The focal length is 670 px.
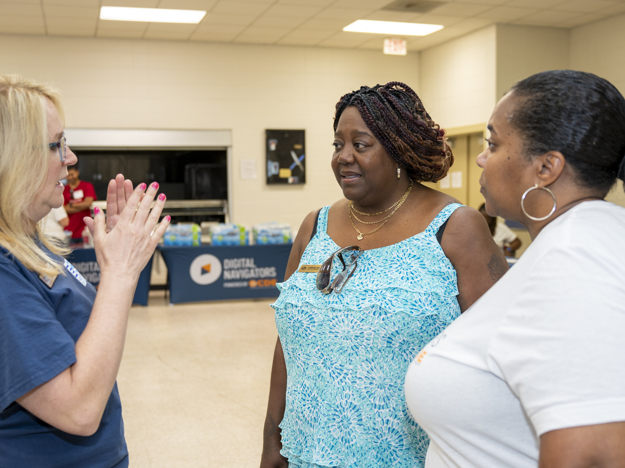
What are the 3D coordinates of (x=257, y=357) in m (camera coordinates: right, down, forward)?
(-0.47, 1.06, 5.75)

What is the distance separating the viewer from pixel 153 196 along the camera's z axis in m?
1.31

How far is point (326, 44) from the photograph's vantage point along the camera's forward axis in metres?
10.3

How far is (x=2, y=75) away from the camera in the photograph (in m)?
1.23

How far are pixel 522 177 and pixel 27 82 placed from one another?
90cm

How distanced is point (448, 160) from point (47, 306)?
1023 mm

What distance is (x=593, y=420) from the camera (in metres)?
0.79

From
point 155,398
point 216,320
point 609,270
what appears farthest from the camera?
point 216,320

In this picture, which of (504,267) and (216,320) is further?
(216,320)

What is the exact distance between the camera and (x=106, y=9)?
8133mm

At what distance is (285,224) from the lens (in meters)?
8.99

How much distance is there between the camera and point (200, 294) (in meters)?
8.25

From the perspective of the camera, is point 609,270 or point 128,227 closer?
point 609,270

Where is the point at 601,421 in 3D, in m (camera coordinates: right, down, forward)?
(0.34, 0.22, 0.79)

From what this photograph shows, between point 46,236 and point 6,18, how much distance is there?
8.18 metres

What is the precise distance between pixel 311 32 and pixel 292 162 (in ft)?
6.64

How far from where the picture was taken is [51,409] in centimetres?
107

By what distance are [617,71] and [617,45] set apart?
34 cm

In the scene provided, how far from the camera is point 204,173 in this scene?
10392 mm

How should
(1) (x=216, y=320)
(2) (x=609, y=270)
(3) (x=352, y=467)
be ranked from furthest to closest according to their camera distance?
(1) (x=216, y=320), (3) (x=352, y=467), (2) (x=609, y=270)

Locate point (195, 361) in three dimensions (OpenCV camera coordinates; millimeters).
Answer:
(-989, 1082, 5652)

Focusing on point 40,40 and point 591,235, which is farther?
point 40,40

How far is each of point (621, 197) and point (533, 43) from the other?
2.43 m
